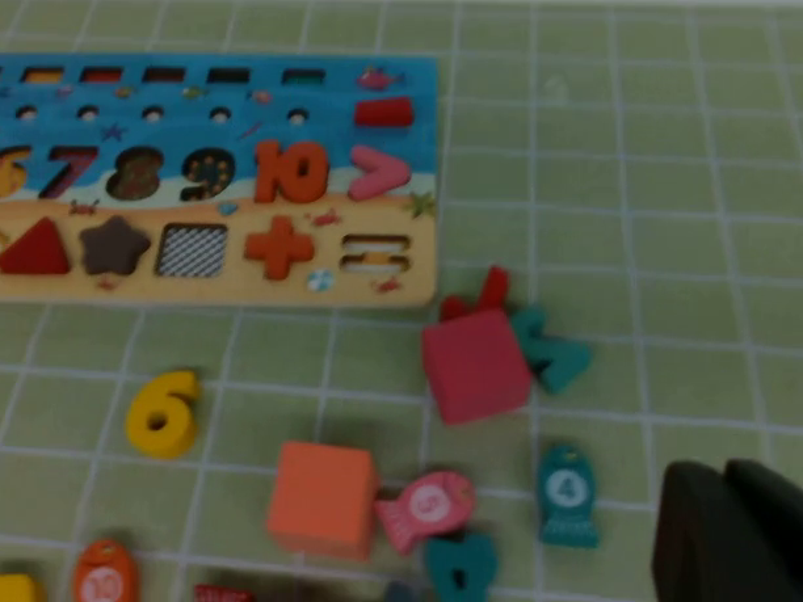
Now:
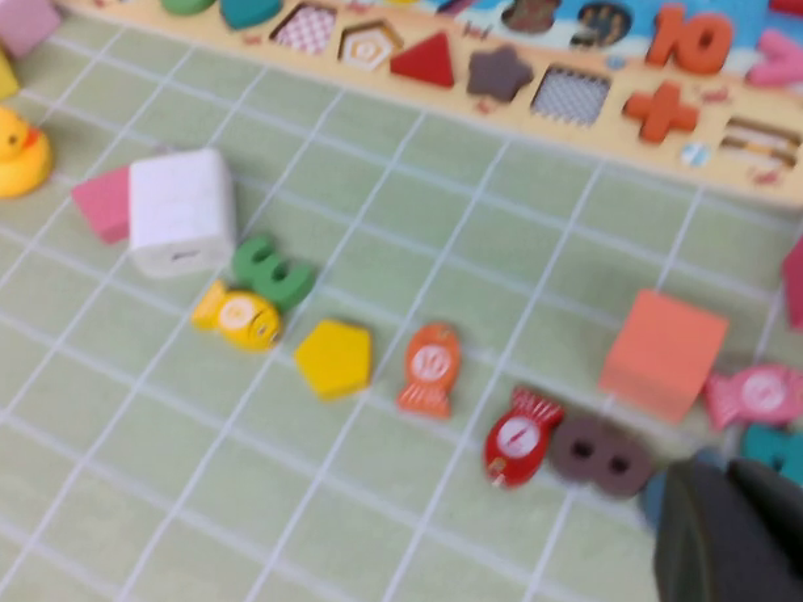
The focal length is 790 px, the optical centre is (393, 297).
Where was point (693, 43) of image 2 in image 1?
[292, 175]
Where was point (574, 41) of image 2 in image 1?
[184, 196]
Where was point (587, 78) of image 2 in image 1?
[205, 229]
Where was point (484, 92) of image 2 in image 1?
[103, 270]
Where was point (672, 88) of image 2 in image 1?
[283, 222]
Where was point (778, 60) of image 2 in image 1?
[373, 172]
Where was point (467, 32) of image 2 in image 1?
[74, 211]
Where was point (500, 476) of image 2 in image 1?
out of view
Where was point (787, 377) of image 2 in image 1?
[445, 480]
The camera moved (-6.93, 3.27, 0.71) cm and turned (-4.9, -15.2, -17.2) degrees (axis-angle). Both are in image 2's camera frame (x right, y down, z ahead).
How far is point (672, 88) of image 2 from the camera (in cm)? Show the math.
Same point in image 1: (283, 222)
Lens distortion: small
Without the rotation = (283, 222) rotated by (4.9, 15.2, 17.2) degrees = (529, 155)
Disparity in x = 529 - 672 = -143 px
Pixels from centre = 529 - 393 = 136 px
Depth = (focal length · move right - pixels from centre · move ahead) / disparity = (790 · (-6.93) - 136 · 0.71) / (-143) = (-5474.7 - 96.56) / (-143) = -5571.26 / (-143) = 39.0 cm
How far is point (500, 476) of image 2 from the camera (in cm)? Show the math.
Same point in image 1: out of view, so can't triangulate
Estimated depth ≈ 31.6 cm
